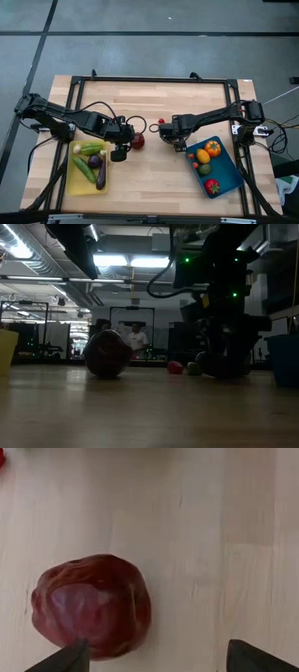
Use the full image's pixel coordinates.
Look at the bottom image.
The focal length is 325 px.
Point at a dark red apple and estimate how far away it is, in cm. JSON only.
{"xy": [91, 604], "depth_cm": 20.3}
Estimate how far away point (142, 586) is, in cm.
23.2
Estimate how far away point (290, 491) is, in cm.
28.7
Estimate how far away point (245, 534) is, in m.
0.28
